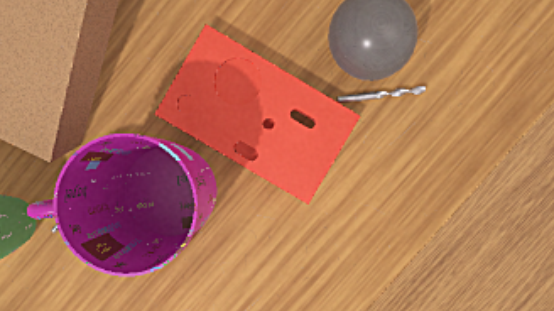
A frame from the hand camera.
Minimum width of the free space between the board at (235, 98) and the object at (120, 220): 10 millimeters
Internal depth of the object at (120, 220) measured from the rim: 106 millimeters
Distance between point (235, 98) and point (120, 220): 132 millimeters
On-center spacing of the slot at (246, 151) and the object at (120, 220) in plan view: 73 millimeters
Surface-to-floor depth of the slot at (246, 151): 8 millimeters
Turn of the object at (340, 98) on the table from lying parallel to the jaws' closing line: 7 degrees
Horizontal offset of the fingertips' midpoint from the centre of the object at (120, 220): 98 millimeters
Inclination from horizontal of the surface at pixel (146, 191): 0 degrees
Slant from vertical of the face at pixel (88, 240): 1 degree
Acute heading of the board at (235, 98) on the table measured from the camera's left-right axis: 30 degrees
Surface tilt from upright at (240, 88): 90 degrees
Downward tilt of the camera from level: 89 degrees
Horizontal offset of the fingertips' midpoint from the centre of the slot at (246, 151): 54 millimeters
